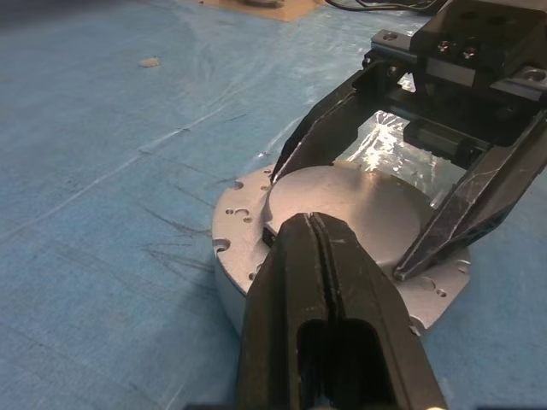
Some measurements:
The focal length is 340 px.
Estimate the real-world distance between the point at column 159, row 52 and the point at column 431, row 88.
The Euclidean distance from the point at column 159, row 52 to the point at column 431, row 88 measures 0.281 m.
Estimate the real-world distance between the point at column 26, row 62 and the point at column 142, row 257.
The Euclidean distance from the point at column 26, row 62 to the point at column 142, row 257 measures 0.264 m.
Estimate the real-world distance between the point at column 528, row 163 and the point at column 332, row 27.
The Euclidean distance from the point at column 528, row 163 to the point at column 332, row 27 measures 0.419 m.
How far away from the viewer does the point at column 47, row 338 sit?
The point at column 47, row 338 sits 0.116 m from the camera.
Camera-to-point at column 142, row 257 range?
The camera sees the point at column 142, row 257 at a depth of 0.147 m.
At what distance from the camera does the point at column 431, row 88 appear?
In camera coordinates, the point at column 431, row 88 has a depth of 0.146 m.
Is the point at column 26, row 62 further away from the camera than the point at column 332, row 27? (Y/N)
N
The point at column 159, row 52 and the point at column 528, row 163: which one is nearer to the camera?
Of the two, the point at column 159, row 52 and the point at column 528, row 163, the one nearest the camera is the point at column 528, row 163.
